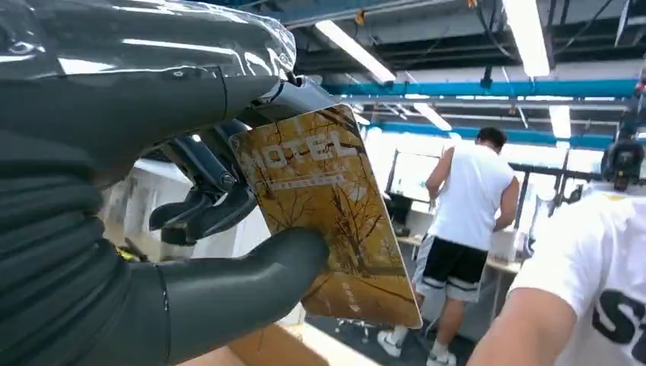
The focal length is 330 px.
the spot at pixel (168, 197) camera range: 102 cm
